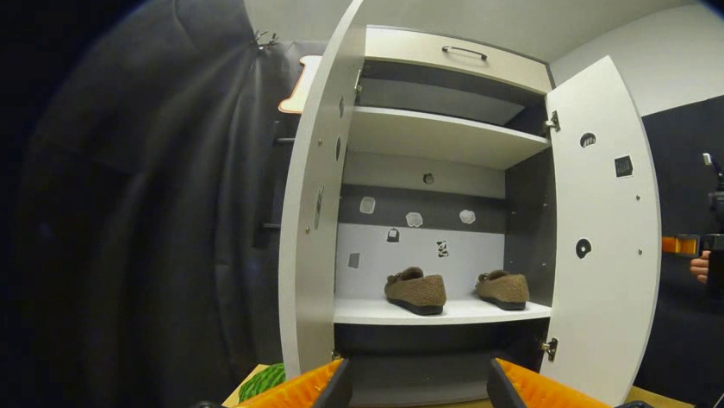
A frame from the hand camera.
How far does the camera sit from the white shoe cabinet located at (440,134)?
A. 7 inches
B. 24 inches
C. 13 inches
B.
Tell me the distance from the viewpoint to point (213,105).
A. 13 inches
B. 27 inches
B.
How far are point (508,352) and the handle located at (464,53) from each other?
A. 35 inches
B. 17 inches
A.
How far is the handle located at (464,53) from me, looking through this camera?
A. 5 inches
B. 10 inches
C. 22 inches
C.
Does point (377,121) lie beyond 30 inches of the camera?
A. No
B. Yes
A.
How far does the camera sit from point (508,352)?
A. 21 inches
B. 12 inches
A.
